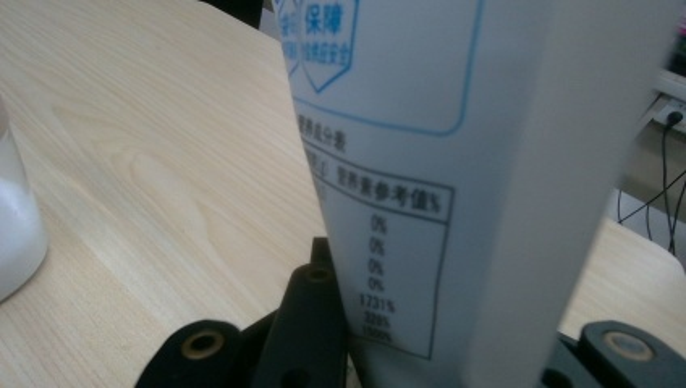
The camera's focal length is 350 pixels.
When the point at (337, 350) and the point at (139, 332) are compared by camera distance, the farther is the point at (139, 332).
The distance between the lens and the point at (172, 193) is 0.246 metres.
The z-distance from the camera to the point at (118, 105) is 0.308 metres.
